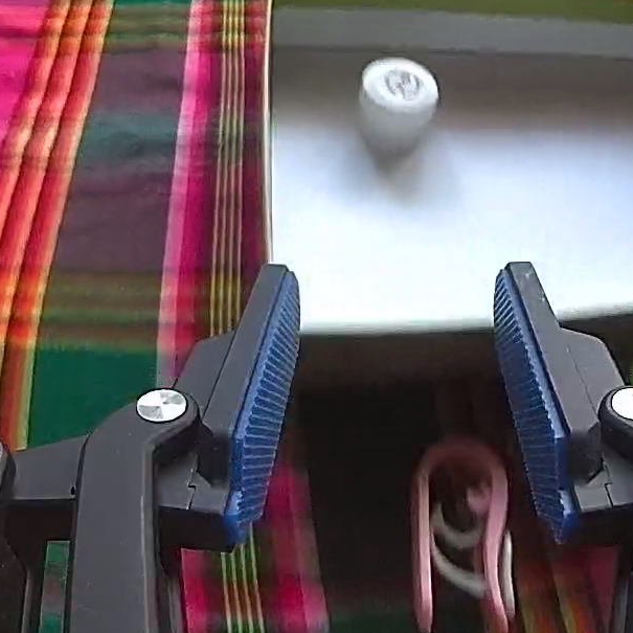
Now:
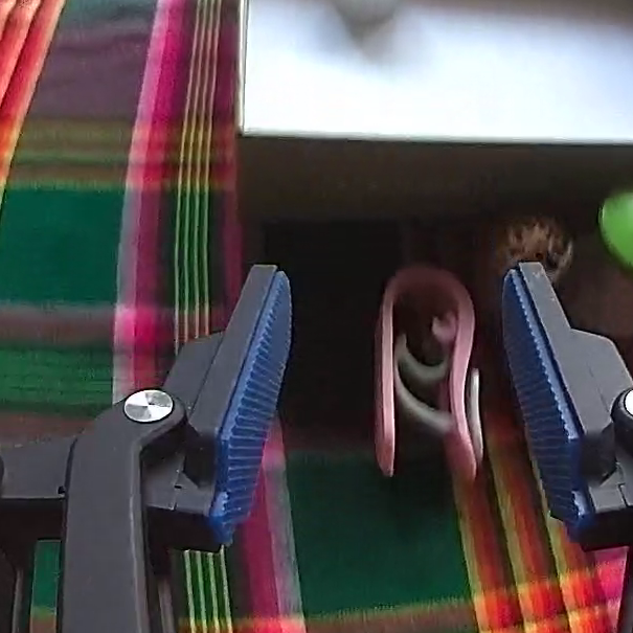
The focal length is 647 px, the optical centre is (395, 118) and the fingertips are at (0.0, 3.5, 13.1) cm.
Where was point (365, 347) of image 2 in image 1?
[402, 517]
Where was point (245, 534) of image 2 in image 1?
out of view
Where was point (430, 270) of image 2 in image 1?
[465, 442]
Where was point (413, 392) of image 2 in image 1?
[449, 557]
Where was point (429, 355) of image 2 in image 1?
[463, 521]
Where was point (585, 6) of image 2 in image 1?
[616, 114]
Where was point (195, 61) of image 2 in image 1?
[219, 206]
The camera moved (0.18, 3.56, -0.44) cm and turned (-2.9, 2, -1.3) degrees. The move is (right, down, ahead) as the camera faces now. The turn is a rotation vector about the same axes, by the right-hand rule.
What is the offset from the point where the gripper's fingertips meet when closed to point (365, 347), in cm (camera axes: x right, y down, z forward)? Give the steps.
In image 1: (402, 517)
Lens distortion: too large to triangulate
Depth by eye ≈ 15.2 cm
Right of the camera ≈ -0.8 cm
Down from the camera ≈ 5.6 cm
From the fingertips = (right, down, depth) - fingertips = (-0.8, 5.6, 15.2) - (0.0, 3.5, 13.1) = (-0.8, 2.1, 2.1) cm
Would the fingertips close on that exact spot? no
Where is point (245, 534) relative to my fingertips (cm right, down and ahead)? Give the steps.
In image 1: out of view, so can't triangulate
Depth by eye ≈ 11.6 cm
Right of the camera ≈ -3.2 cm
Down from the camera ≈ 9.0 cm
From the fingertips = (right, down, depth) - fingertips = (-3.2, 9.0, 11.6) - (0.0, 3.5, 13.1) = (-3.2, 5.5, -1.5) cm
Would the fingertips close on that exact spot? no
